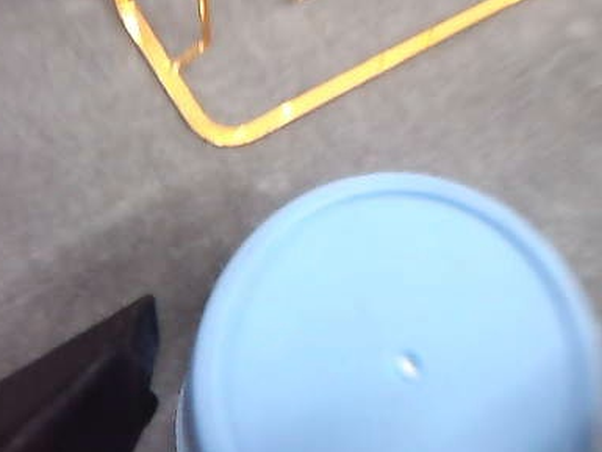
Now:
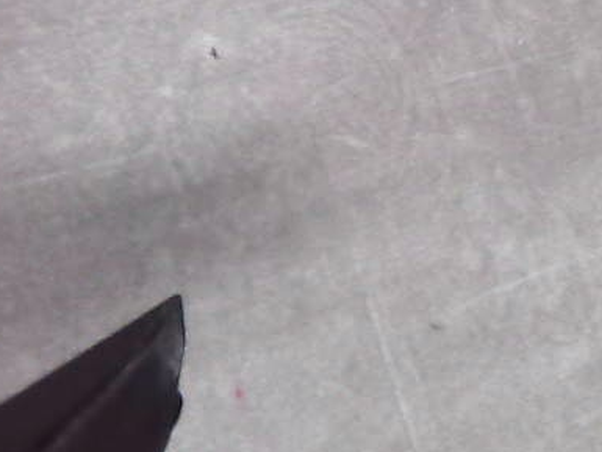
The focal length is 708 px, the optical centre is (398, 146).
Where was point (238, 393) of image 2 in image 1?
out of view
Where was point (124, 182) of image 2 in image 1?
out of view
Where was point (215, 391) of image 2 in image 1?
out of view
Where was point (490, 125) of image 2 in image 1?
hidden
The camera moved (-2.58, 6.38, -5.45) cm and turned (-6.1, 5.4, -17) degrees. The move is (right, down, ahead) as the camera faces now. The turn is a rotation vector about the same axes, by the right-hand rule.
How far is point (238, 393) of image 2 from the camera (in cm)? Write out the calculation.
Same point in image 1: out of view, so can't triangulate
Depth by eye ≈ 22.4 cm
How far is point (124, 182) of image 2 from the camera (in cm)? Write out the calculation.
Same point in image 1: out of view, so can't triangulate
Depth by eye ≈ 22.7 cm
